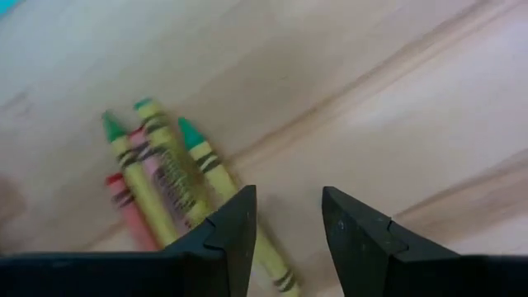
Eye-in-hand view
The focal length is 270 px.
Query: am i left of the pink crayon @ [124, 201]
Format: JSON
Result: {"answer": false}
